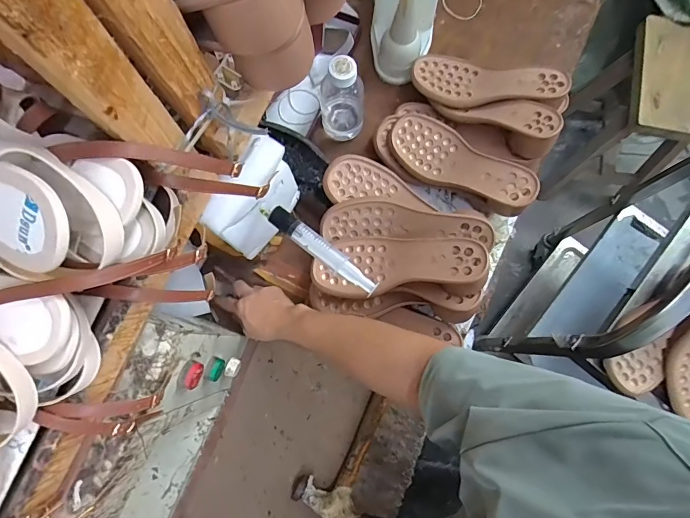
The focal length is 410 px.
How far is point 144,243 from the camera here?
11.40 inches

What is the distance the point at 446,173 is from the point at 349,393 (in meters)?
0.37

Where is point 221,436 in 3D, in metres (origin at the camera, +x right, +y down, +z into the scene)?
(-0.187, 0.267, 0.611)

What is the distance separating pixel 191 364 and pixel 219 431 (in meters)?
0.25

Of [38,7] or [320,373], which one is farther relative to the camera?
[320,373]

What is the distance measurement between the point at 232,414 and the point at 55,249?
1.545 feet

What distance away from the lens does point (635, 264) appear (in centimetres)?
90.7

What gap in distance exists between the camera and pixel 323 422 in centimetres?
61.5

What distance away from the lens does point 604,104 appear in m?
1.29

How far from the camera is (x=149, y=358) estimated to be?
37.1 cm

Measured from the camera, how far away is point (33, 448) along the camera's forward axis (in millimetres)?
305

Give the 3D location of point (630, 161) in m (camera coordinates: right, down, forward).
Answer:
(1.056, -0.362, 1.501)

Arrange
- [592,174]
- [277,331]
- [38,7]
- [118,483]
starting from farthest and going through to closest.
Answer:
[592,174] → [277,331] → [118,483] → [38,7]

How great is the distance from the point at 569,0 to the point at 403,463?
881mm

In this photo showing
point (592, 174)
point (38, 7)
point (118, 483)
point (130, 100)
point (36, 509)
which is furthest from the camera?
point (592, 174)

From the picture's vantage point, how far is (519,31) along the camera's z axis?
757 mm

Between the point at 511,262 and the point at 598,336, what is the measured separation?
840mm

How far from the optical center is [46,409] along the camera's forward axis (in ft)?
0.98

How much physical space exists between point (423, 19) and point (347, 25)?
0.14 meters

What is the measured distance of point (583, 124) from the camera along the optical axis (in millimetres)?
1441

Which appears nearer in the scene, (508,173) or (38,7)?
(38,7)

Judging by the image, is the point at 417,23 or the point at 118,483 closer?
the point at 118,483

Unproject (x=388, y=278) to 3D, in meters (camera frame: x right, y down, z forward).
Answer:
(0.061, 0.027, 0.566)
